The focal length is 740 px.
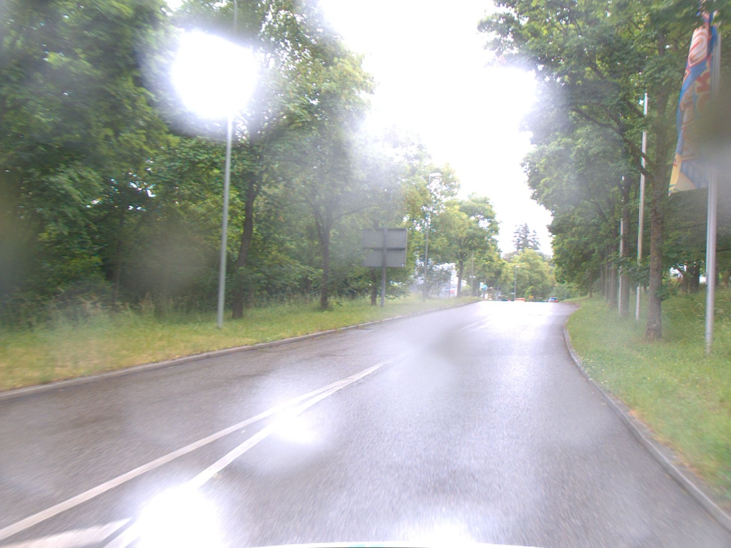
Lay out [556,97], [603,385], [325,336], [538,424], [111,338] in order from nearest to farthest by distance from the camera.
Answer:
1. [538,424]
2. [603,385]
3. [111,338]
4. [556,97]
5. [325,336]

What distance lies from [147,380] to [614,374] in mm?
6852

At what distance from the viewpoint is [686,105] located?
40.3 ft

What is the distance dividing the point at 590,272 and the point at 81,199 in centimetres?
5582

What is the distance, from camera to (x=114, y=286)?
36606mm

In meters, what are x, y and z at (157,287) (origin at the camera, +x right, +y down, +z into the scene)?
(-11.51, 0.67, 40.82)

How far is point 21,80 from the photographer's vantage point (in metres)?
10.9

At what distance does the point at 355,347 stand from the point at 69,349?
22.8ft

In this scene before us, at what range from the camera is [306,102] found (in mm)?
21046

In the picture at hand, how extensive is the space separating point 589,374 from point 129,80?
9245mm

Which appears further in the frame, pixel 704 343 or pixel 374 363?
pixel 374 363

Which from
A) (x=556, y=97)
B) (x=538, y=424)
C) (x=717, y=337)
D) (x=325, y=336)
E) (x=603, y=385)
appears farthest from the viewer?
(x=325, y=336)

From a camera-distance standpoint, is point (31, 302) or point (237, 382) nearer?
point (237, 382)

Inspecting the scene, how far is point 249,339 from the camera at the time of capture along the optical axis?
17.4 meters

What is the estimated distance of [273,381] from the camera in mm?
11061

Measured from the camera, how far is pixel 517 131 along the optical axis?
18309 millimetres

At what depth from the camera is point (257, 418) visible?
7.95 meters

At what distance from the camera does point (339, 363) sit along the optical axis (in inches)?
557

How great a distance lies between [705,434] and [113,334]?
12.9 m

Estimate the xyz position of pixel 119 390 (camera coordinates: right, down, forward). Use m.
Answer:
(-3.34, 1.51, 10.06)

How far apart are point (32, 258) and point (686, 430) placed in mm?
24184

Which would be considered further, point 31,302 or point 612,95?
point 31,302

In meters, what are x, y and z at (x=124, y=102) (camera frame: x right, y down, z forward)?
(-4.05, -2.75, 12.40)
